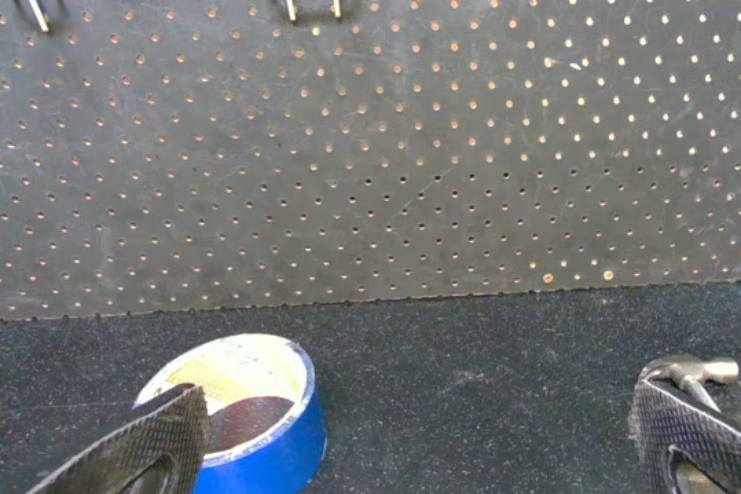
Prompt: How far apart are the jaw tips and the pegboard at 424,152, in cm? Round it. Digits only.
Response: 24

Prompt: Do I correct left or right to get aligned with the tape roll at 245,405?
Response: left

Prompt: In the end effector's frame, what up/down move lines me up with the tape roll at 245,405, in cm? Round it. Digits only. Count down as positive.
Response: 15

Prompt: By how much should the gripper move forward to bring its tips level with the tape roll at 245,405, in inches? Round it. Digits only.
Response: 5

